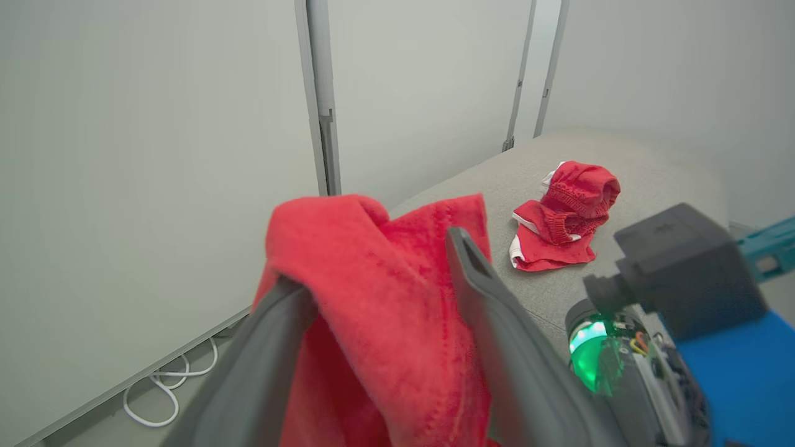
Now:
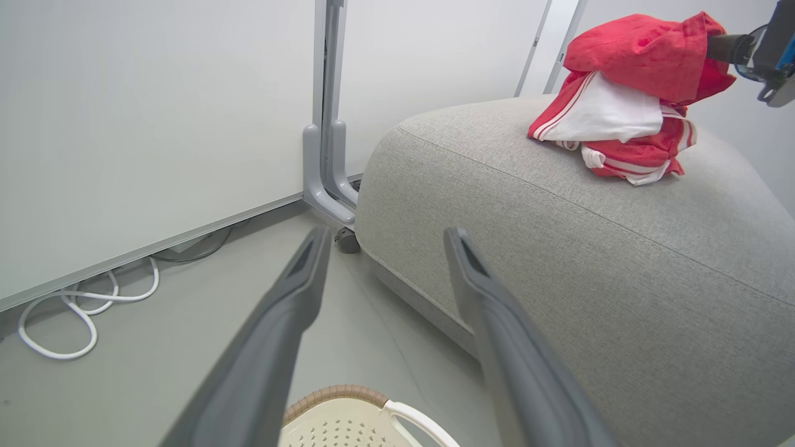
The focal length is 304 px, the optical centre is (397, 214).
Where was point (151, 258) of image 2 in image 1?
[211, 338]
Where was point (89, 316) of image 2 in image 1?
[171, 391]
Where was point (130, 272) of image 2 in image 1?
[195, 349]
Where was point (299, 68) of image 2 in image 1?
[305, 175]
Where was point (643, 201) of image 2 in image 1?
[554, 286]
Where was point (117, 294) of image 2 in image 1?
[188, 371]
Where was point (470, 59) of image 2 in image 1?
[455, 118]
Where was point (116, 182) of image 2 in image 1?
[182, 291]
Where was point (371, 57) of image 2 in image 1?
[363, 147]
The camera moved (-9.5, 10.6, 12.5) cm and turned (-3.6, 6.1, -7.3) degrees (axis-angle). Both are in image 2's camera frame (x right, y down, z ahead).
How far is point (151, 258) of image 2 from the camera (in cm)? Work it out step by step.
In image 1: (211, 338)
Lens distortion: small
With the camera's turn undone = (211, 338) rotated by (3.6, -6.1, 7.3) degrees = (154, 297)
Disparity in y = 297 - 258 = 39 px
Pixels from centre = 297 - 214 = 83 px
Depth = (focal length * move down - pixels from centre * move ahead) / disparity = (304 * 10.6 - 83 * 12.5) / 39 = (3222.4 - 1037.5) / 39 = 2184.9 / 39 = 56.0 cm
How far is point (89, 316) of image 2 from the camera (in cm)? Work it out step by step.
In image 1: (171, 391)
Lens distortion: too large to triangulate
Estimated depth: about 46.1 cm
